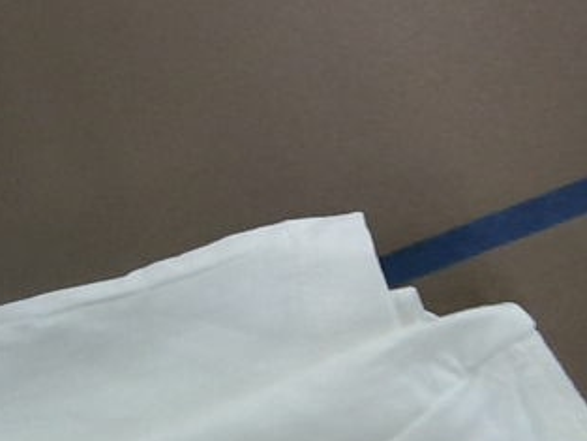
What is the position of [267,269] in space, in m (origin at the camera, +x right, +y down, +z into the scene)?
(-0.008, 0.014, 0.257)

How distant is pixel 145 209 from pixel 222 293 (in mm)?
38

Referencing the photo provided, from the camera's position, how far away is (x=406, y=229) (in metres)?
0.26

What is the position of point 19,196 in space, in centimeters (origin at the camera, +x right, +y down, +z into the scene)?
(-8.8, -0.8, 28.0)

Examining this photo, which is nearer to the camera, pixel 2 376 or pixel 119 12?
pixel 2 376

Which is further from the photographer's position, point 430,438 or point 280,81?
point 280,81

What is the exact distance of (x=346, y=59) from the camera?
0.898 feet

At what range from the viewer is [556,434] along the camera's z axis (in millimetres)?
243

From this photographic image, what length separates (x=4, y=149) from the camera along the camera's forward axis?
28.3 centimetres

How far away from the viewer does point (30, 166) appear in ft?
0.92

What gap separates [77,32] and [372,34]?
98mm

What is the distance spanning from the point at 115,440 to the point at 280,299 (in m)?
0.06

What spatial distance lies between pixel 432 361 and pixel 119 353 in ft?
0.31

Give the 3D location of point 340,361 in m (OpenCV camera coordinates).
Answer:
(0.013, 0.039, 0.244)

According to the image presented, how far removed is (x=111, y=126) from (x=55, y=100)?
0.02 metres

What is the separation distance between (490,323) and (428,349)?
18 millimetres

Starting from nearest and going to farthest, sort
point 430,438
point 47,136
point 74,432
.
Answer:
1. point 430,438
2. point 74,432
3. point 47,136

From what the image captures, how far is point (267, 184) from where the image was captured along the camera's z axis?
0.886ft

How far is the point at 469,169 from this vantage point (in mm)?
263

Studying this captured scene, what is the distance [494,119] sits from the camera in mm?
265

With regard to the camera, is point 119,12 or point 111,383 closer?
point 111,383

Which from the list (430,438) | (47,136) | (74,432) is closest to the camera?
(430,438)

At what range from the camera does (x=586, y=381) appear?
25.0 cm
